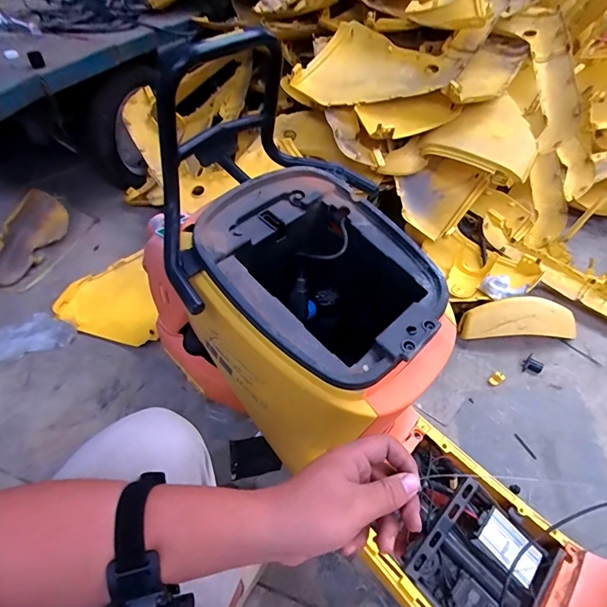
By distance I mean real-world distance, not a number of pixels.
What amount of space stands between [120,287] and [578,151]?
1649 millimetres

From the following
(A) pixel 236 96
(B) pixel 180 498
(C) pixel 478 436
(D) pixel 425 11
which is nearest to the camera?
(B) pixel 180 498

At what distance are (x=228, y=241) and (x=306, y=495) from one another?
31.8cm

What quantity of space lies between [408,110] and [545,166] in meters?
0.54

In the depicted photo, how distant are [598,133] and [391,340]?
6.356 feet

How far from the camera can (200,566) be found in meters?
0.31

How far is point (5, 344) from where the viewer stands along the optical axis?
105.9 centimetres

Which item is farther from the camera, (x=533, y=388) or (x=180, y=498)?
(x=533, y=388)

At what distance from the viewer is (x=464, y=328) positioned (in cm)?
109.6

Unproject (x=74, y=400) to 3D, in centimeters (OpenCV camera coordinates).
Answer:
(-56.4, 23.7, 99.7)

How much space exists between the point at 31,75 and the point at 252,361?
1.16 meters

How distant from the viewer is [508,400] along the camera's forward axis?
1.00 metres

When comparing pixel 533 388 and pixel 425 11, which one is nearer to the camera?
pixel 533 388

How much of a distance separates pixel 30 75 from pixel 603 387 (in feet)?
5.64

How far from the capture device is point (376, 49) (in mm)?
1358

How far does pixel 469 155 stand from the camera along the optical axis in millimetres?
1197

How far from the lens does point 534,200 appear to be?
142.7cm

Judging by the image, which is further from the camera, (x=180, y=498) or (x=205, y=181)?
(x=205, y=181)

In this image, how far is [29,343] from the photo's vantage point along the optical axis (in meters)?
1.07

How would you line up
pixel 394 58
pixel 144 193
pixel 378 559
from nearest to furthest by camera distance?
pixel 378 559 → pixel 394 58 → pixel 144 193

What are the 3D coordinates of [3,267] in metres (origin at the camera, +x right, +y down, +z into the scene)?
(-0.978, -0.116, 1.321)

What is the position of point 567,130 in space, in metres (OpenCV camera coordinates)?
(0.768, -0.505, 1.182)

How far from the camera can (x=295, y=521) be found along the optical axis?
0.973 ft
